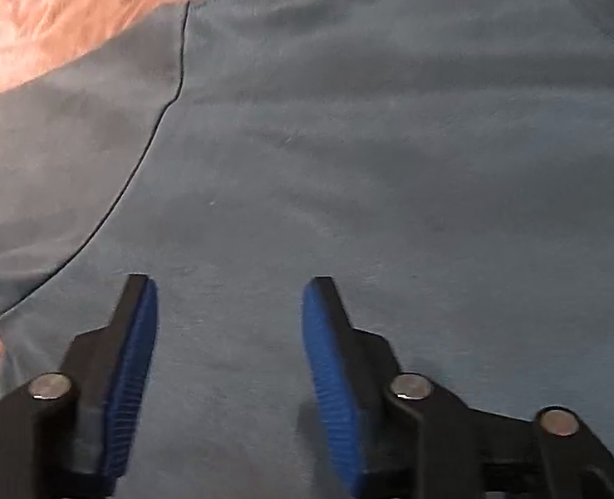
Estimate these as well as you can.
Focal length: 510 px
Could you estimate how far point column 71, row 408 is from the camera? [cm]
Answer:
7.7 cm
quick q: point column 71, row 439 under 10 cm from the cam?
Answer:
Yes
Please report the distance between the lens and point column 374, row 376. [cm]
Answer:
9.2 cm
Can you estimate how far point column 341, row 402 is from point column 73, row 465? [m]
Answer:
0.045 m
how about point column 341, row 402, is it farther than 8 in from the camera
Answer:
No
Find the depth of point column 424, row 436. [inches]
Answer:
3.0 in
